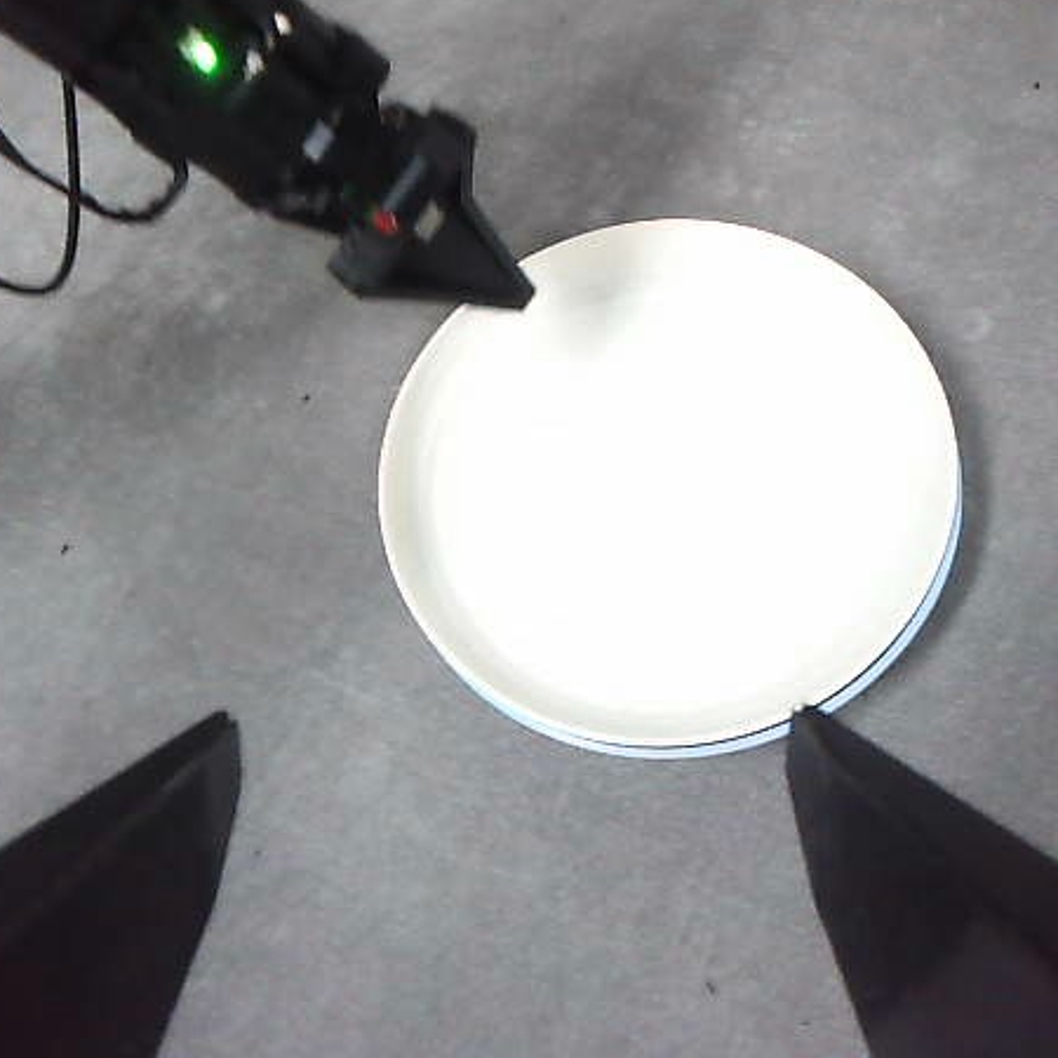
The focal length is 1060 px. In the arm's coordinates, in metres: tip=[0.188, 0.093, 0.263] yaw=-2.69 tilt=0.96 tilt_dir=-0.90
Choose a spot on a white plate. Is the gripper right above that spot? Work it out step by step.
White plate: pixel (668, 483)
Spot straight below the gripper: (733, 998)
Gap right in the picture ≈ -0.004 m
Gap up in the picture ≈ 0.177 m
Picture right, in the arm's axes = (cos(yaw), sin(yaw)) = (cos(-2.69), sin(-2.69)) = (-0.900, -0.436)
Picture up, in the arm's axes = (-sin(yaw), cos(yaw)) = (0.436, -0.900)
Move = gap right · picture right + gap up · picture up = -0.004 · (-0.900, -0.436) + 0.177 · (0.436, -0.900) = (0.081, -0.158) m
Goal = tip + move = (0.188, 0.093) + (0.081, -0.158) = (0.269, -0.065) m
Length of the move = √(0.081² + (-0.158)²) = 0.178 m
Lined up (within 0.02 m)? 0.178 ≥ 0.02, so no
